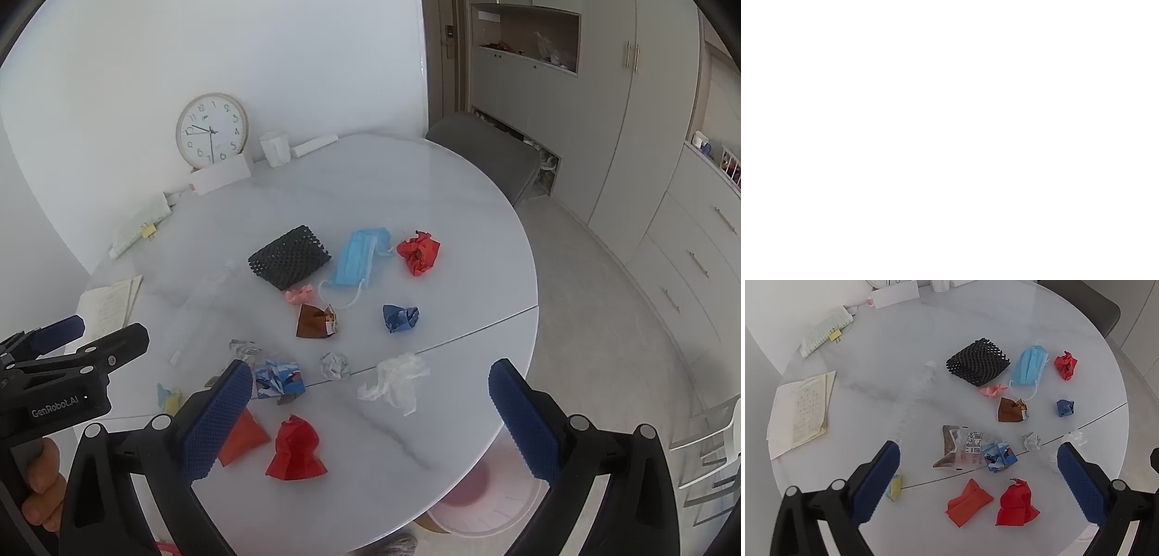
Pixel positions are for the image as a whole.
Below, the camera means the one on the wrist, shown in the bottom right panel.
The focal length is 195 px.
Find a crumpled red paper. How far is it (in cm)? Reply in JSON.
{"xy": [1066, 365], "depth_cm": 45.7}
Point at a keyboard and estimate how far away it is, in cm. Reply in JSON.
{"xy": [824, 331], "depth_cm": 56.3}
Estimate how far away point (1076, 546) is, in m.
0.251
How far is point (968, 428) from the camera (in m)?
0.396
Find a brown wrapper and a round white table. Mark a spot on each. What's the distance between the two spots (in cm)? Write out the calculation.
Brown wrapper: at (1011, 409), depth ≈ 40.1 cm
Round white table: at (906, 339), depth ≈ 55.3 cm
Offset in the image plane ≈ 35.3 cm
Depth offset = 55.3 - 40.1 = 15.2 cm
Total distance = sqrt(offset in the image plane^2 + depth offset^2) = sqrt(35.3^2 + 15.2^2) = 38.4 cm
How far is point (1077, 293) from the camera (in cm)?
69.8
